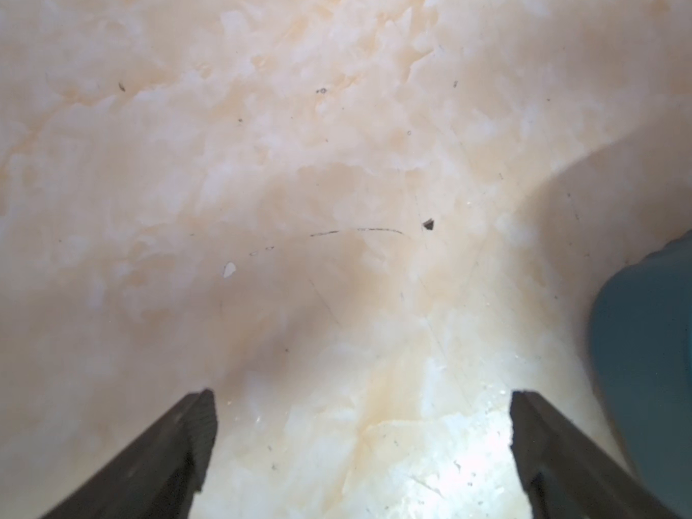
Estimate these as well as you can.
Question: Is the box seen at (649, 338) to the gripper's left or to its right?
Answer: right

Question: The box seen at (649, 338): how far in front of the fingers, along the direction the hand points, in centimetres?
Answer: about 3.7 centimetres

